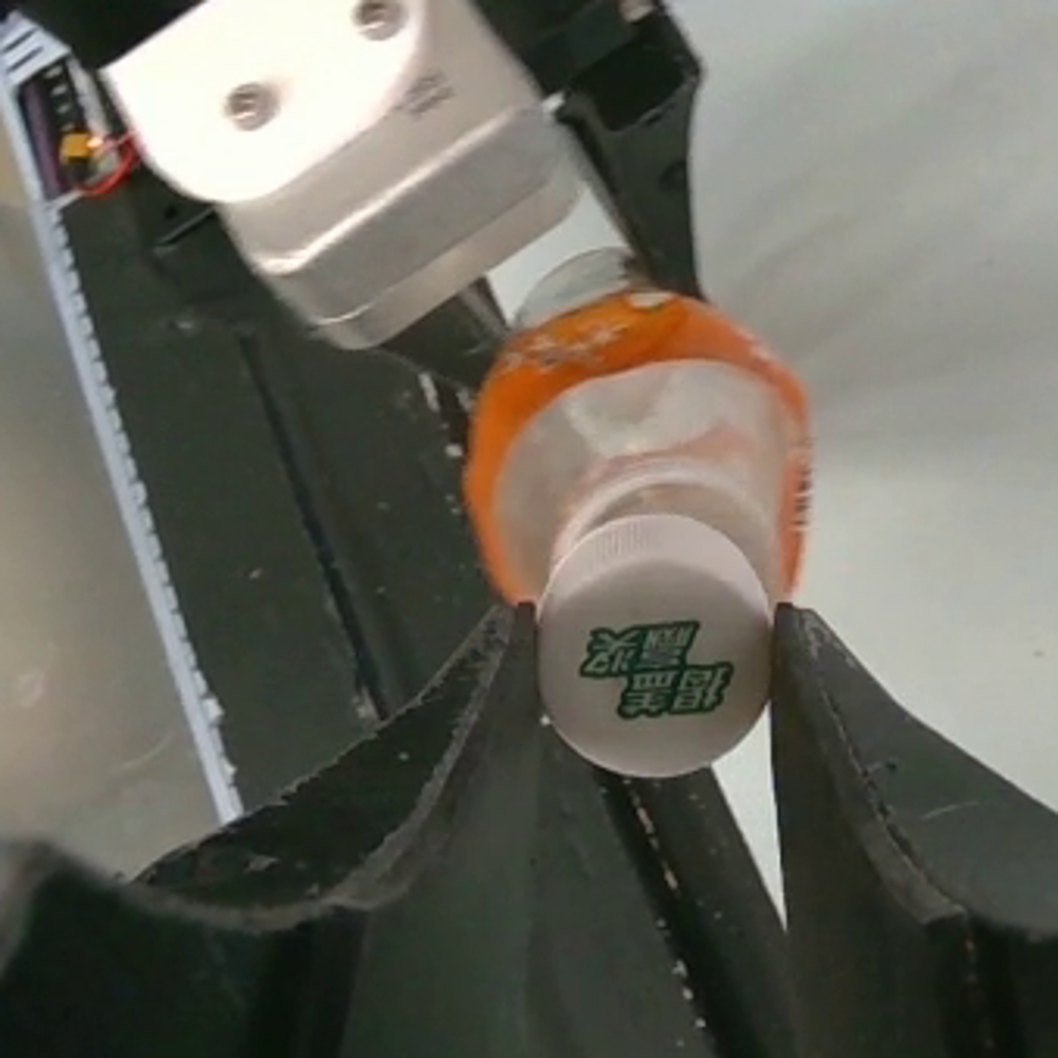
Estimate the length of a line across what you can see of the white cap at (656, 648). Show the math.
True size ≈ 3.2 cm
Opposite edges: (656, 516), (656, 775)
Apparent size = 775 − 516 = 259 px
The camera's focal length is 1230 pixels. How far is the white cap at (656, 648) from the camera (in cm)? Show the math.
Distance = focal length × true size ÷ apparent size = 1230 × 3.2 ÷ 259 = 15.2 cm
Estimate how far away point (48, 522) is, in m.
0.459
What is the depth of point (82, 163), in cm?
49.0
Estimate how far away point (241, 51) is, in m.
0.157
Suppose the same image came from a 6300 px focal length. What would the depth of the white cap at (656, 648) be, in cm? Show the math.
Distance = focal length × true size ÷ apparent size = 6300 × 3.2 ÷ 259 = 77.8 cm
